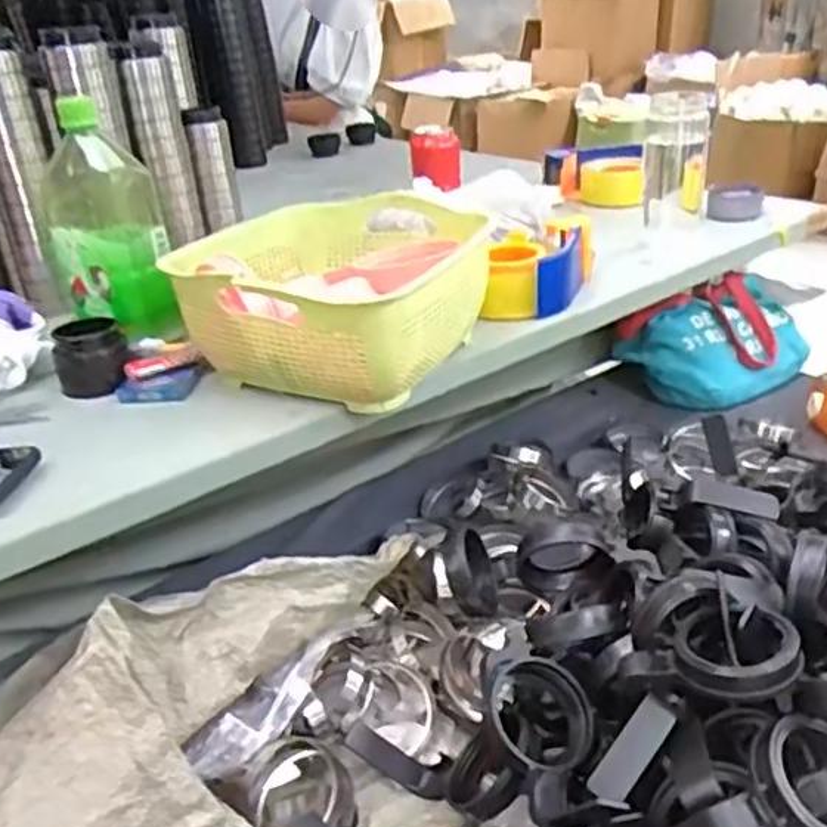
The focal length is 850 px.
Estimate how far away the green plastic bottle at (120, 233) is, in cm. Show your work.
Opposite edges: (74, 95), (131, 340)
True size: about 22.7 cm
Apparent size = sqrt((131 - 74)^2 + (340 - 95)^2) = 252 px
Depth = focal length * true size / apparent size = 850 * 22.7 / 252 = 76.6 cm
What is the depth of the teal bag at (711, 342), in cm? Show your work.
Opposite edges: (644, 381), (791, 316)
True size: about 19.6 cm
Apparent size = sqrt((791 - 644)^2 + (381 - 316)^2) = 161 px
Depth = focal length * true size / apparent size = 850 * 19.6 / 161 = 103.5 cm
